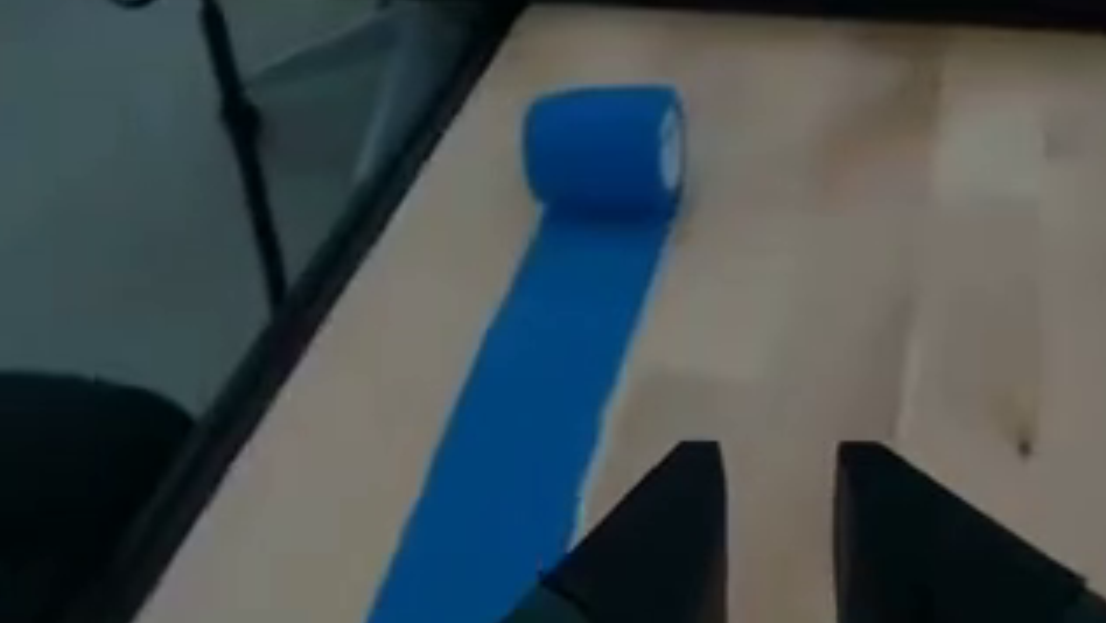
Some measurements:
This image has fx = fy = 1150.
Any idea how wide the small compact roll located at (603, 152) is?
Around 5.8 centimetres across.
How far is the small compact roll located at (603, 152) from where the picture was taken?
Roughly 41.7 centimetres.
